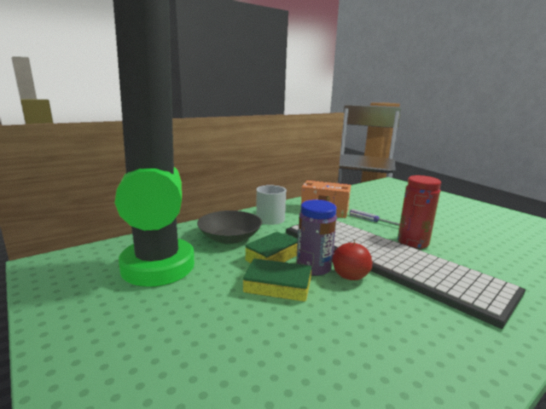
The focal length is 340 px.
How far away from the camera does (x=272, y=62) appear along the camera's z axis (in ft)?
8.510

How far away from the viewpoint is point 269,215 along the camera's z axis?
82.0cm

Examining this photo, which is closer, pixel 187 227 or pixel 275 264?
pixel 275 264

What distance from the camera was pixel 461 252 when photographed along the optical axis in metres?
0.719

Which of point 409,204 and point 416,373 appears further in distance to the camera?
point 409,204

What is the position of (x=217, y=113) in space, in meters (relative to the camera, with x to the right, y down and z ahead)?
(-0.393, -0.648, 2.444)

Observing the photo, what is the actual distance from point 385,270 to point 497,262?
25.6 centimetres

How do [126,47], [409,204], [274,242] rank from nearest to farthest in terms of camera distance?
[126,47] < [274,242] < [409,204]

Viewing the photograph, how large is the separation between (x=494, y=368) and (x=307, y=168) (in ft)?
3.384

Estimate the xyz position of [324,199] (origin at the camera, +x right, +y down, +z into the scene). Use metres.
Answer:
(0.133, -0.012, 0.881)

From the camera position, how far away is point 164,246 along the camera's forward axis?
1.891ft

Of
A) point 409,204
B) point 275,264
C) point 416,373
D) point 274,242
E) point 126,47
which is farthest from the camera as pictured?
point 409,204

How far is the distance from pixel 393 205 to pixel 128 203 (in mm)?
735

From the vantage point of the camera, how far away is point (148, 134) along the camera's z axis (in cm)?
50.8

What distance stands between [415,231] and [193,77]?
77.60 inches

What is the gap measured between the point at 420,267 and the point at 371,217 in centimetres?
25.5

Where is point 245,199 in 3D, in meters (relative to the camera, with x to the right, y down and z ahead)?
(-0.100, -0.017, 1.241)

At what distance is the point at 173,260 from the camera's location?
0.582m

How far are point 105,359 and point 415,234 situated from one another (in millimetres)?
595

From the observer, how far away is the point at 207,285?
1.885 ft

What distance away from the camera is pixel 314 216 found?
0.573m

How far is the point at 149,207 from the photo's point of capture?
52.9 centimetres

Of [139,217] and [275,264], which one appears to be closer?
[139,217]
